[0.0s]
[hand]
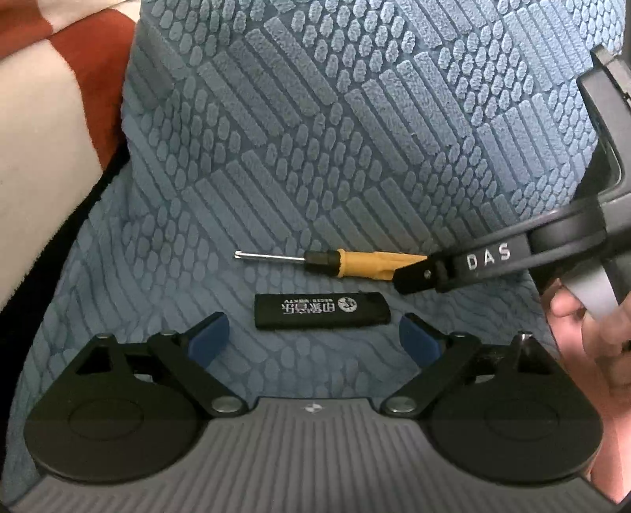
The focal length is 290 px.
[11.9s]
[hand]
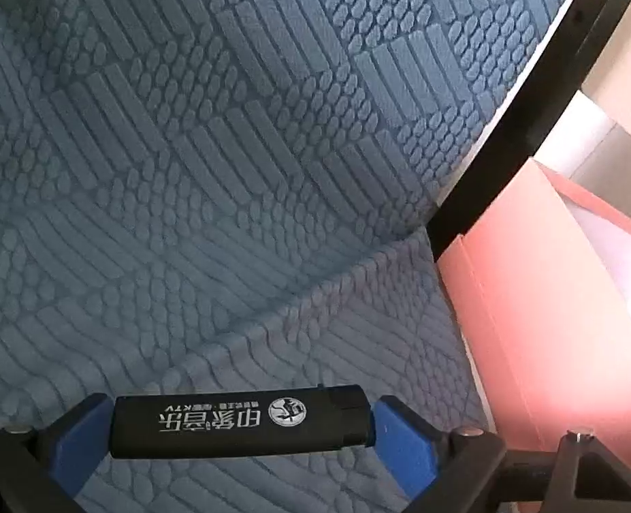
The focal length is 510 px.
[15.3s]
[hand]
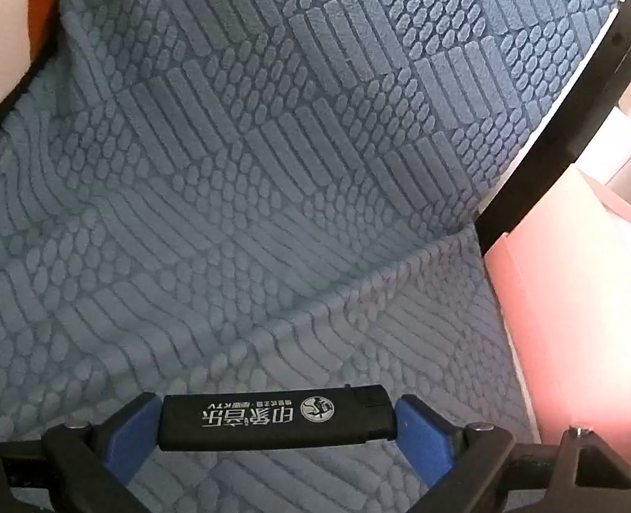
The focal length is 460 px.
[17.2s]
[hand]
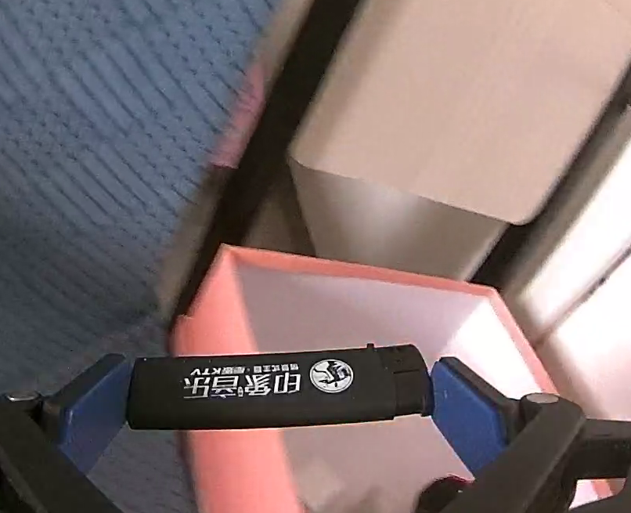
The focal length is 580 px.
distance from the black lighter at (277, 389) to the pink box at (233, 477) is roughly 27.4 cm
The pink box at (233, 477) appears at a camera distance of 37.5 cm.
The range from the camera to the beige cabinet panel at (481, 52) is 43.6 cm.
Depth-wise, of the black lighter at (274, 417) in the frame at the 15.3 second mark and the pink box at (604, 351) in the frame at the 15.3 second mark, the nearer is the black lighter.
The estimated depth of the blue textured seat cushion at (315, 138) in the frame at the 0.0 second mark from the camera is 17.2 cm.
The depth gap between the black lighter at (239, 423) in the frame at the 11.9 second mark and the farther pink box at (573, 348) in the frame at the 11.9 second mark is 16.1 cm.
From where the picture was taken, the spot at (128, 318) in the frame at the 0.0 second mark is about 13.8 cm away.
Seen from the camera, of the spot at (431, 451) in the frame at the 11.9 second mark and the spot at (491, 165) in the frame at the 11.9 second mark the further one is the spot at (491, 165) in the frame at the 11.9 second mark.
